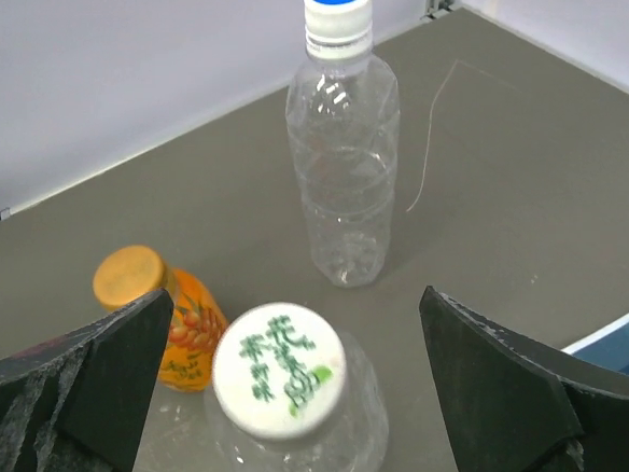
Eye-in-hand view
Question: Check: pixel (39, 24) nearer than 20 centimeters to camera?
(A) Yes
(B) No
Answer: B

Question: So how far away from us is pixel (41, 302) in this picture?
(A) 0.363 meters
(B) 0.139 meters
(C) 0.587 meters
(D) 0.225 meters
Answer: A

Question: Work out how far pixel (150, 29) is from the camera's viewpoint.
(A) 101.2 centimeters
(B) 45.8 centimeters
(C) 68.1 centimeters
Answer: B

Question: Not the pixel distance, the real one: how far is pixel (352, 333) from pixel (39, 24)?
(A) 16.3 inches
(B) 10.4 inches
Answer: A

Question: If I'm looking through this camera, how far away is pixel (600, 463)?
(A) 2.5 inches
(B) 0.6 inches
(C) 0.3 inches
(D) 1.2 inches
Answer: A

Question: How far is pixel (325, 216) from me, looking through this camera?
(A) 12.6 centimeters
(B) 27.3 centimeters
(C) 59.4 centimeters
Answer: B

